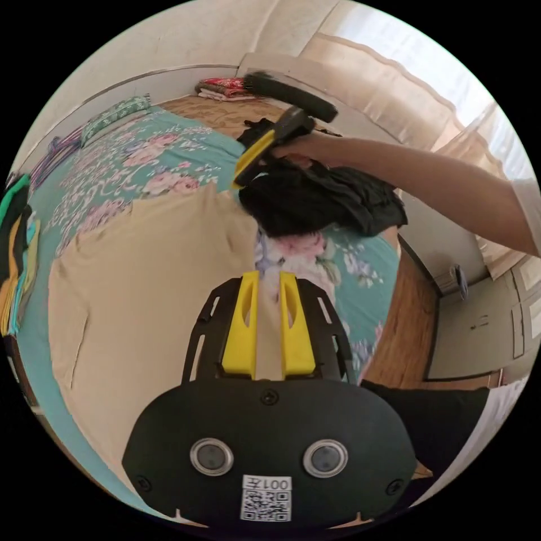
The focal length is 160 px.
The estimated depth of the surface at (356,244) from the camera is 0.414 m.
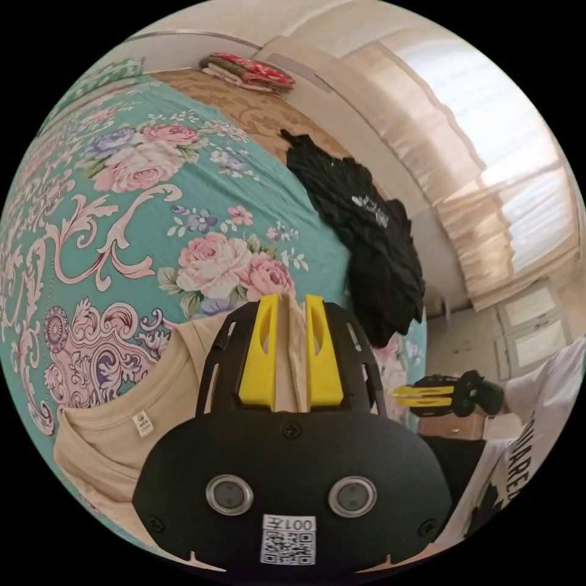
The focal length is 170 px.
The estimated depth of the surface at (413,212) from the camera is 1.216 m.
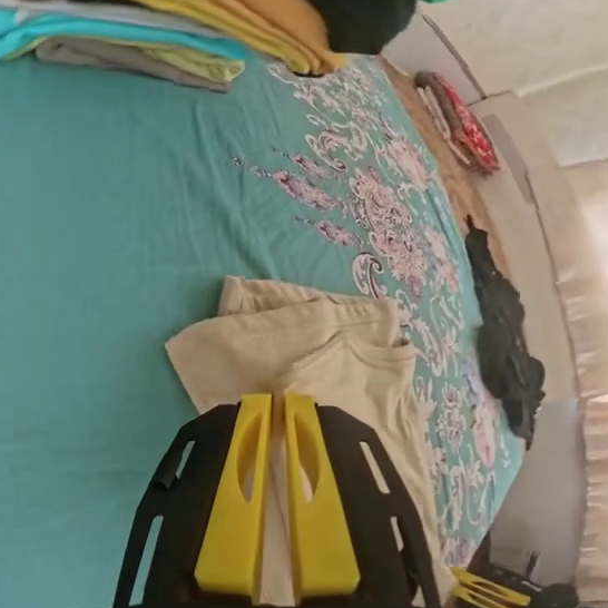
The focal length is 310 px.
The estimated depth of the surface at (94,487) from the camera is 0.145 m.
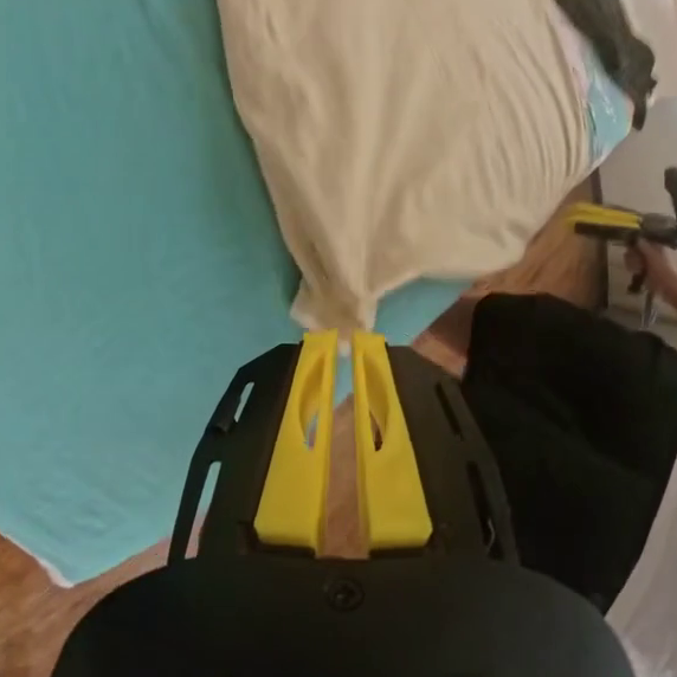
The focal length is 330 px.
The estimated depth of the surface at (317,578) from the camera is 0.049 m.
